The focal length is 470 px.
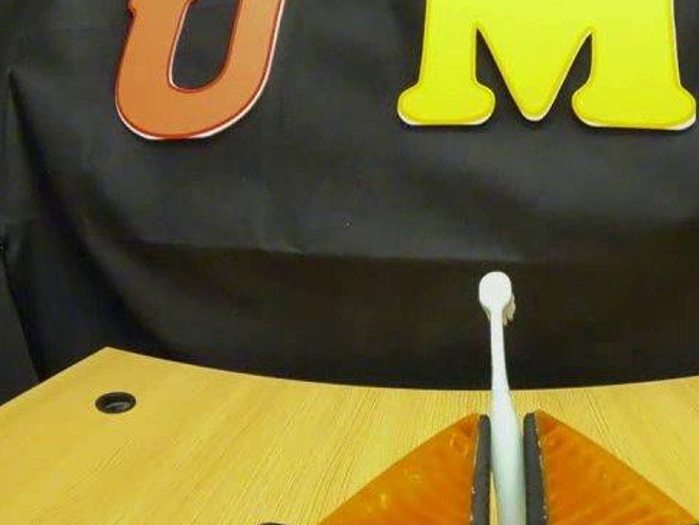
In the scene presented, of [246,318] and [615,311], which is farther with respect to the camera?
[246,318]

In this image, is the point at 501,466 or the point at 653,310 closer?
the point at 501,466

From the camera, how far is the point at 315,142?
1.660 ft

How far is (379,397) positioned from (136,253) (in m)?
0.382

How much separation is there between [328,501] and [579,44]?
0.567 m

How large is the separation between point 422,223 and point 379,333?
153 mm

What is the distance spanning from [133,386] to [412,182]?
455 millimetres

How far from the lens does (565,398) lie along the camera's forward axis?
1.496 feet

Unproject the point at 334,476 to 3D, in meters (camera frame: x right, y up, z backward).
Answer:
(-0.028, -0.211, -0.371)

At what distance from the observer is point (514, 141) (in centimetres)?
44.6

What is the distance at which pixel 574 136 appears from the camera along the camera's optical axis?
42.6 centimetres

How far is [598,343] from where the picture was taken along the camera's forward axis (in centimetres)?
46.5

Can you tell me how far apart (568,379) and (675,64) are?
1.456 ft

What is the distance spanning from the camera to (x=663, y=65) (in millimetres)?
377

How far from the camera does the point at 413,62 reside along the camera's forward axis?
46.7 cm

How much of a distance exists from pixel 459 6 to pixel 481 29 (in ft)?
0.146

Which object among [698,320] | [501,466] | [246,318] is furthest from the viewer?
[246,318]

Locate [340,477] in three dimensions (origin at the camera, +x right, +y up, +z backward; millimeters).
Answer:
(-23, -211, -368)

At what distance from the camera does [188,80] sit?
0.544m

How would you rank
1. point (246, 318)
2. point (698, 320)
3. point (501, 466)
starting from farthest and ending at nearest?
point (246, 318) > point (698, 320) > point (501, 466)

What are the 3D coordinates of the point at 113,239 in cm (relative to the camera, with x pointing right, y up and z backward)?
(-34.7, 2.7, -60.2)

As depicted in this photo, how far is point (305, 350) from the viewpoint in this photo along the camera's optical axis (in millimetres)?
560

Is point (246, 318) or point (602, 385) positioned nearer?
point (602, 385)
